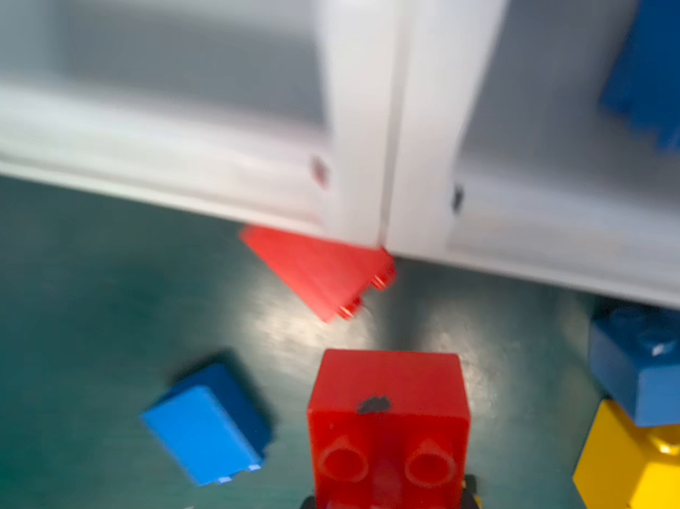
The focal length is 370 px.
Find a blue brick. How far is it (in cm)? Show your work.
Pixel: (205, 420)
Edge pixels: (177, 384), (240, 471)
Size in the image = √((240 − 177)² + (471 − 384)²) = 107 px
Real size ≈ 4.2 cm
Distance from the camera = focal length × real size / size in the image = 370 × 4.2 / 107 = 14.5 cm
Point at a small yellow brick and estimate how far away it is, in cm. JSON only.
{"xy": [663, 484], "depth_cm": 12.2}
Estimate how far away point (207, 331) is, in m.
0.153
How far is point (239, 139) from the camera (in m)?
0.085
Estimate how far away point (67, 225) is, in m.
0.142
